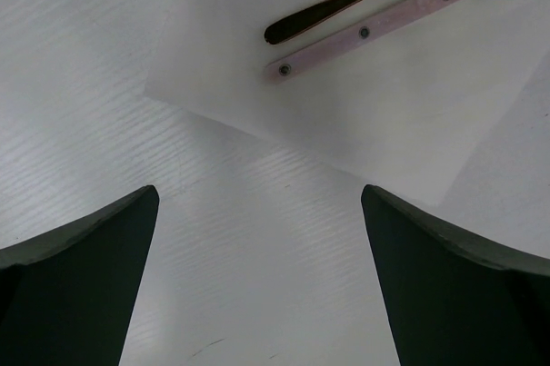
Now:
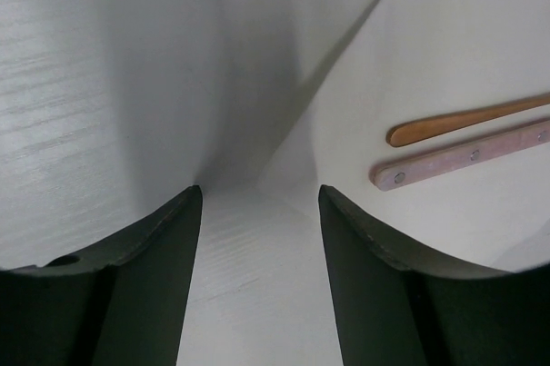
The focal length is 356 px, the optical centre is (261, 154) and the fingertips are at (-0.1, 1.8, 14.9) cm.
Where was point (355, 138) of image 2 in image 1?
[232, 43]
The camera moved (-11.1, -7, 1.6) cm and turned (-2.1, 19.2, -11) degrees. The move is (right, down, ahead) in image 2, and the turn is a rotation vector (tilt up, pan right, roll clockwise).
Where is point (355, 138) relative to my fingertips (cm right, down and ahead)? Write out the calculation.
Match in image 1: (232, 43)
Lens distortion: small
With the camera's turn undone = (232, 43) rotated by (2.1, -19.2, 11) degrees = (129, 3)
Parallax in x = 129 - 355 = -226 px
Pixels from centre = 129 - 261 = -132 px
Depth = (focal length · move right - pixels from centre · move ahead) / parallax = (356 · (-11.1) - (-132) · 1.6) / (-226) = (-3951.6 - (-211.2)) / (-226) = -3740.4 / (-226) = 16.6 cm
Right of the camera = (x - centre x) · depth / focal length = (355 - 261) · 16.6 / 356 = 4.4 cm
Down from the camera = (y - centre y) · depth / focal length = (138 - 154) · 16.6 / 356 = -0.7 cm
From the fingertips = (right, down, depth) - fingertips = (4.4, -0.7, 16.6) - (-0.1, 1.8, 14.9) = (4.5, -2.5, 1.7) cm
Between the fingers? no
